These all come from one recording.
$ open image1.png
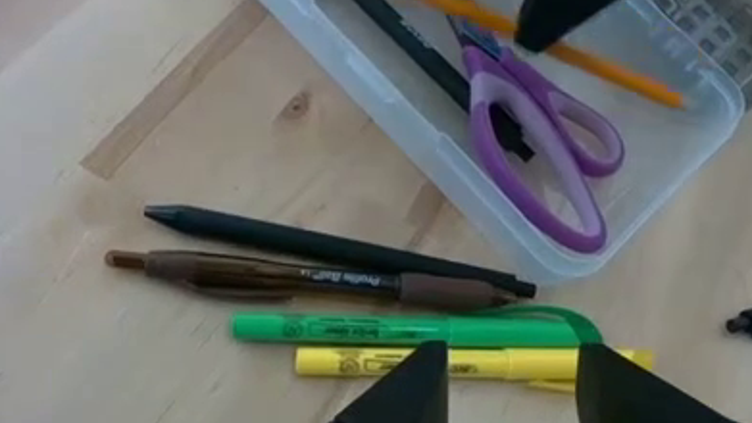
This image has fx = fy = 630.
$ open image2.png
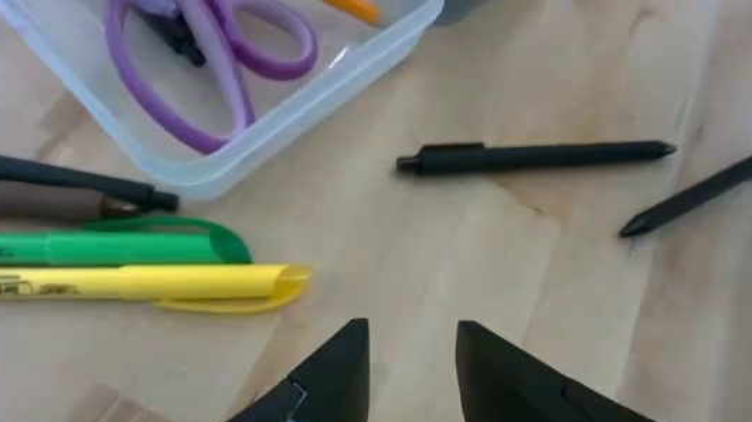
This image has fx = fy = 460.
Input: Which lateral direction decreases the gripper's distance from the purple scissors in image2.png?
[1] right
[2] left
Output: [2]
